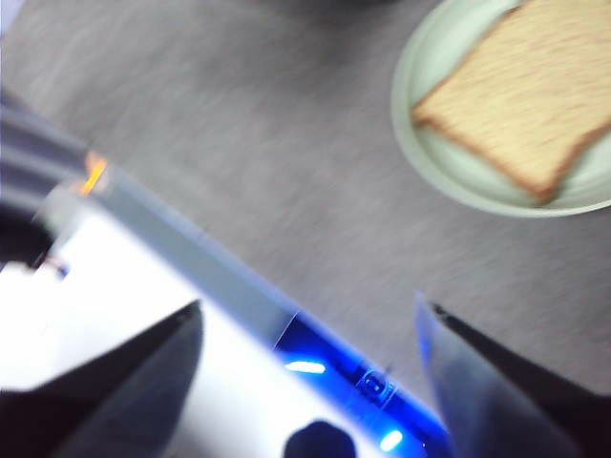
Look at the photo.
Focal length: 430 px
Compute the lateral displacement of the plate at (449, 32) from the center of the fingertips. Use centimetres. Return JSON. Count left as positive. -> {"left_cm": -11.0}
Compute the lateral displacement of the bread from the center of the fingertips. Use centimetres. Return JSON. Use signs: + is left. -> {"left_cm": -15.0}
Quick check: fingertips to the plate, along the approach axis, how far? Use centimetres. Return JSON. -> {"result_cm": 26.6}
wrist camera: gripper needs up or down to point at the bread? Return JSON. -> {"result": "up"}
